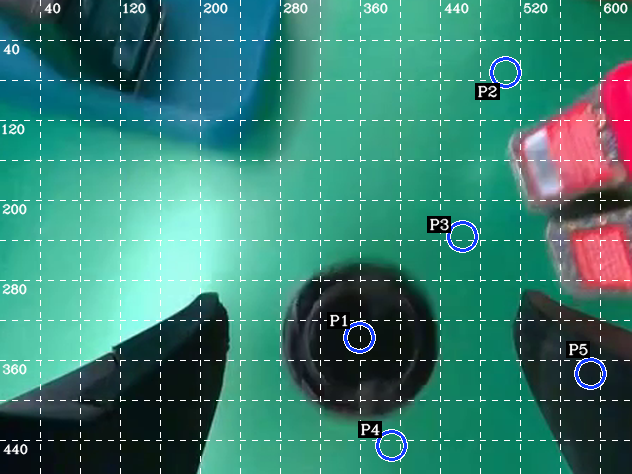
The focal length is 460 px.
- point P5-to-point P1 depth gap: 44 mm
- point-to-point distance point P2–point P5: 212 mm
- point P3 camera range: 237 mm
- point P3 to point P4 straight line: 112 mm
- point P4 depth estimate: 225 mm
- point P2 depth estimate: 247 mm
